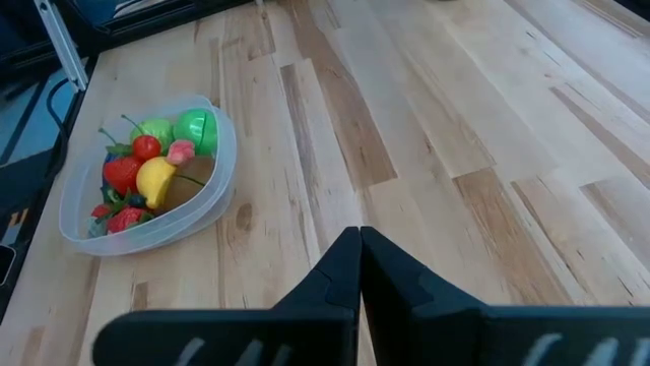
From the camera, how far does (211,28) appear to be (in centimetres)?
56.6

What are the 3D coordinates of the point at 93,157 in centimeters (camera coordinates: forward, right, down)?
(36.0, -26.1, -3.1)

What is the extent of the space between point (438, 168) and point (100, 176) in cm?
35.3

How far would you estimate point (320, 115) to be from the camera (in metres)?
0.387

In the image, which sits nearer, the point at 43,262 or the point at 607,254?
the point at 607,254

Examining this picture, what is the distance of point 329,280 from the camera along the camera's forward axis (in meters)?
0.069

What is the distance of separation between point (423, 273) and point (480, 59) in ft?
1.279

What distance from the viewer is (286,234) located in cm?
30.5

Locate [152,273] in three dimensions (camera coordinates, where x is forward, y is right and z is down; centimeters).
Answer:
(30.8, -16.8, 8.3)

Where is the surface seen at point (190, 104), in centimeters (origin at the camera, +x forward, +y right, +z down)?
(36.5, -15.6, -9.0)

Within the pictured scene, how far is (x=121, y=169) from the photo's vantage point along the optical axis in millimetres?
325

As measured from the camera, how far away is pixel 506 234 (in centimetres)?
26.5

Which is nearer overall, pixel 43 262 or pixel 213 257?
pixel 213 257

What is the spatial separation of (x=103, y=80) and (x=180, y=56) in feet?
0.443

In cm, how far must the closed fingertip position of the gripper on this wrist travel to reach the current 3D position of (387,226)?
18.6

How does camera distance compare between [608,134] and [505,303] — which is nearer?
[505,303]

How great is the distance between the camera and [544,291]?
237 millimetres

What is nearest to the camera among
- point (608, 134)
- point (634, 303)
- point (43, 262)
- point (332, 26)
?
point (634, 303)

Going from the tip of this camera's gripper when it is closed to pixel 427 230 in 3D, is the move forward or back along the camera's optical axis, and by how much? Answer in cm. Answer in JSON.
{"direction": "forward", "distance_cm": 17.1}

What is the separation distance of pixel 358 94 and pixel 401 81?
0.176 ft

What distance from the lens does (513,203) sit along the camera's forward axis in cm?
27.8

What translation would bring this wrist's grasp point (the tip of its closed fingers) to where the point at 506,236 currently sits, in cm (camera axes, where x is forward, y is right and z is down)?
(15.5, 13.0, 2.3)

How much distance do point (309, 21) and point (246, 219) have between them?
0.348 metres

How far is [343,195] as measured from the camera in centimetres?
31.7

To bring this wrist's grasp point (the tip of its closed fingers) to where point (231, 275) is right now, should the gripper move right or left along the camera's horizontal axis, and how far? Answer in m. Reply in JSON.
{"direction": "left", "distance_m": 0.099}

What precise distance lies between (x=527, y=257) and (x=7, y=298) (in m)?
0.477

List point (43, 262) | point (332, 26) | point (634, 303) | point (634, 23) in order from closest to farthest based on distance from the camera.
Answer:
point (634, 303)
point (43, 262)
point (634, 23)
point (332, 26)
